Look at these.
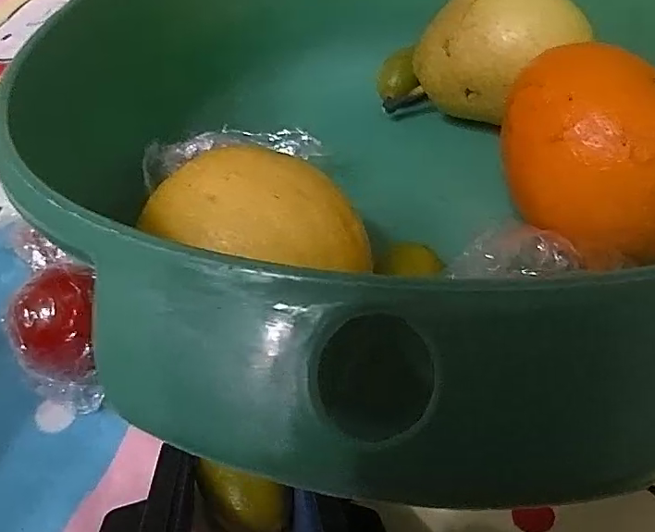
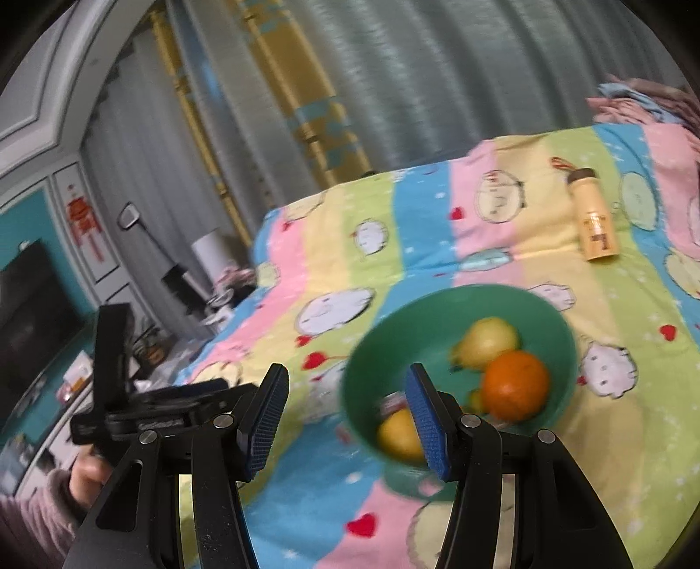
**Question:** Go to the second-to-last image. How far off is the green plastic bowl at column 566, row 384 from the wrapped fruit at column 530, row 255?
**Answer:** 7.6 cm

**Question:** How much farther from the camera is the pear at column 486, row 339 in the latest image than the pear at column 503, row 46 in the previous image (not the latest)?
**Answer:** 6.9 cm

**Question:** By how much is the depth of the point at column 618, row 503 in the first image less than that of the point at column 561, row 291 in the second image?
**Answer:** 17.5 cm

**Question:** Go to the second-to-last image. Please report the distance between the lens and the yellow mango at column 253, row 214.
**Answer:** 11.2 cm

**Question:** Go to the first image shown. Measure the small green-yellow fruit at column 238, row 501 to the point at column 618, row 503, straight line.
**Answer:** 8.2 cm

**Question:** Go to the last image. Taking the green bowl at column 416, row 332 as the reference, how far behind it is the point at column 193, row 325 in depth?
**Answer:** 154.6 cm

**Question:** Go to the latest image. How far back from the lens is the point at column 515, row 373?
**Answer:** 18.1 cm

